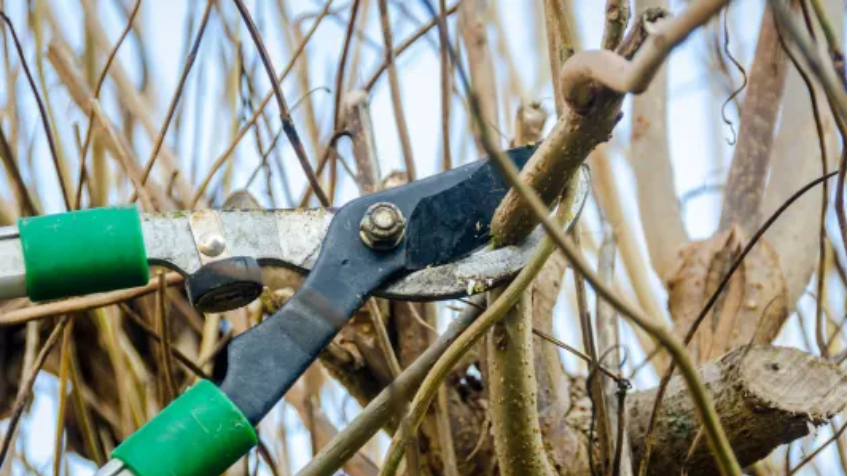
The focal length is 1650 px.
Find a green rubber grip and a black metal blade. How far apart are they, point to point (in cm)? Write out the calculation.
Green rubber grip: at (83, 252), depth: about 70.3 cm
Black metal blade: at (357, 274), depth: about 75.9 cm
Gap across the image: about 11.3 cm
Depth gap = 75.9 - 70.3 = 5.6 cm
Distance = sqrt(gap across the image^2 + depth gap^2) = sqrt(11.3^2 + 5.6^2) = 12.6 cm
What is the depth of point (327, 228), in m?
0.77
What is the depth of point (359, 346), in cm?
95.5
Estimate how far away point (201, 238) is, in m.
0.75
